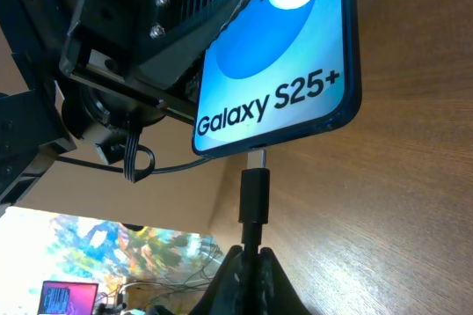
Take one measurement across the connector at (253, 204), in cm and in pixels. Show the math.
Physical span ≈ 3.4 cm
Endpoints: (251, 247), (257, 150)
Span in the image = sqrt((257 - 251)^2 + (247 - 150)^2) = 97 px
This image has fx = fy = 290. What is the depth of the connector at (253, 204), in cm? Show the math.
Depth = focal length * physical span / span in the image = 290 * 3.4 / 97 = 10.2 cm
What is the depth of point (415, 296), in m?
0.263
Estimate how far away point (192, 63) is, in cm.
14.6
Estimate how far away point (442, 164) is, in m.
0.270
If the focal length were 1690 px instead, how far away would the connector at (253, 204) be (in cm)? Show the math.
Depth = focal length * physical span / span in the image = 1690 * 3.4 / 97 = 59.2 cm
